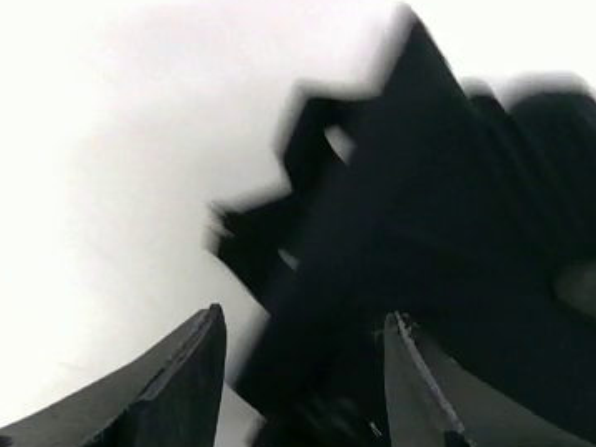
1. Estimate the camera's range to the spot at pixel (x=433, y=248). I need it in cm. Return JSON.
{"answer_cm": 23}
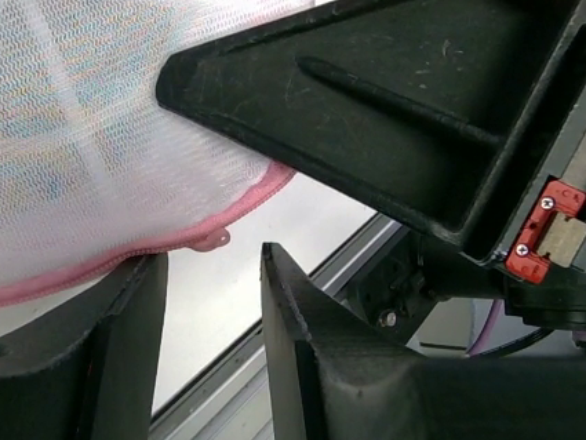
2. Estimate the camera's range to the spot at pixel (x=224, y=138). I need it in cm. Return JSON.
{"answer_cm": 13}
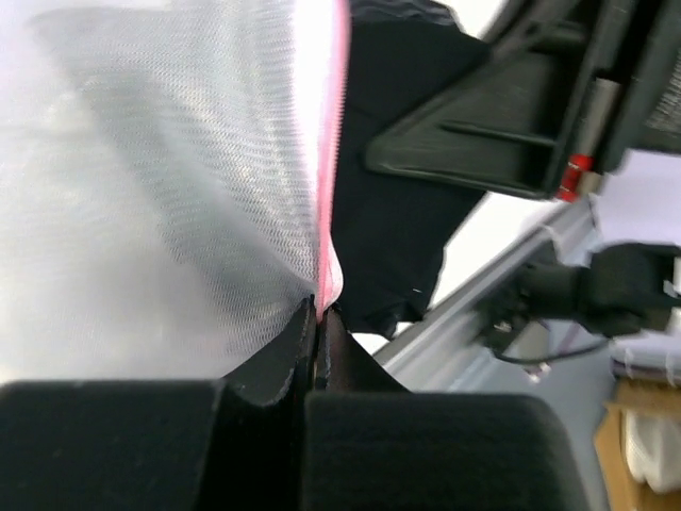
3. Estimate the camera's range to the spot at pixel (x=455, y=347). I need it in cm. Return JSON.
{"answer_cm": 41}
